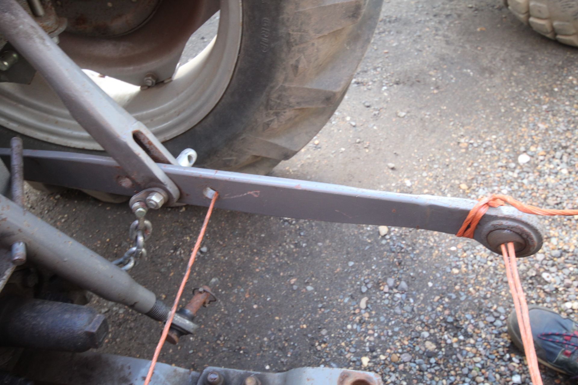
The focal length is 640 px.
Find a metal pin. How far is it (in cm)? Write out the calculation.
Location: (18, 192)
Opposite edges: (15, 137), (19, 265)
Span in pixels = √((19 - 15)² + (265 - 137)²) = 128 px
True span ≈ 18.9 cm
Depth = focal length × true span / span in pixels = 640 × 18.9 / 128 = 94.5 cm
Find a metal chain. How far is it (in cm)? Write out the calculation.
Location: (138, 241)
Opposite edges: (125, 270), (145, 212)
Span in pixels = √((145 - 125)² + (270 - 212)²) = 61 px
True span ≈ 9.5 cm
Depth = focal length × true span / span in pixels = 640 × 9.5 / 61 = 99.7 cm
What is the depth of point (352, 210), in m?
0.928
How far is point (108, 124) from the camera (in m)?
0.937
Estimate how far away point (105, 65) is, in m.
1.309
